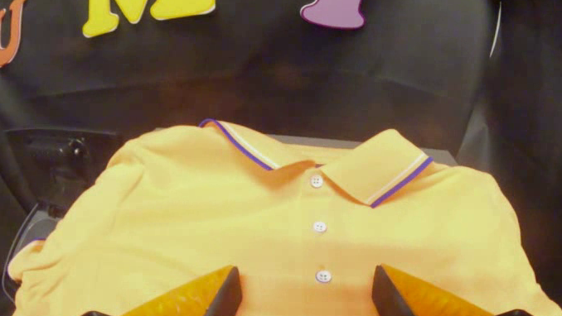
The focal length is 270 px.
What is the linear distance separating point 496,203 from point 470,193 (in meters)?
0.025

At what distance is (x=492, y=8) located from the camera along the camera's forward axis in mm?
335

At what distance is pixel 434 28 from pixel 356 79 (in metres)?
0.235

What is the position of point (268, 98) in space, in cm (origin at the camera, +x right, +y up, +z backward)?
(-3.2, 16.3, -62.0)

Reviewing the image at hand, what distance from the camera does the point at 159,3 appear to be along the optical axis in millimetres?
449

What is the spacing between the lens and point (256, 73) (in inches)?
22.81

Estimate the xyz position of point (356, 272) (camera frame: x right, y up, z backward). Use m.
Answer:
(0.040, -0.072, -0.129)

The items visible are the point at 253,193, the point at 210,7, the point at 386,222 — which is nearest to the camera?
the point at 386,222

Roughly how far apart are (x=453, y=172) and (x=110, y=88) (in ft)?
2.479

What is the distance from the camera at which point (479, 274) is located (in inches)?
4.34

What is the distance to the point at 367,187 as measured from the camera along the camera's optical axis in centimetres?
16.1

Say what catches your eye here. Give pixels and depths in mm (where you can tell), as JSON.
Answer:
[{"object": "collar", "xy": [376, 166], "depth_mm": 163}, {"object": "yellow-orange polo shirt", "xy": [235, 213]}, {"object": "black cloth wall", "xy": [268, 71], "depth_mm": 575}]

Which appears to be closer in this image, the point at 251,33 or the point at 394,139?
the point at 394,139

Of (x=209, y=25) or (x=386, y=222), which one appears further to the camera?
(x=209, y=25)

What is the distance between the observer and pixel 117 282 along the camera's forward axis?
11.7cm

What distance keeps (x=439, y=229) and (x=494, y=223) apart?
0.048 m

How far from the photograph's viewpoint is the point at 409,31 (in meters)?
0.462

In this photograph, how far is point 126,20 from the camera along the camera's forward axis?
467 millimetres
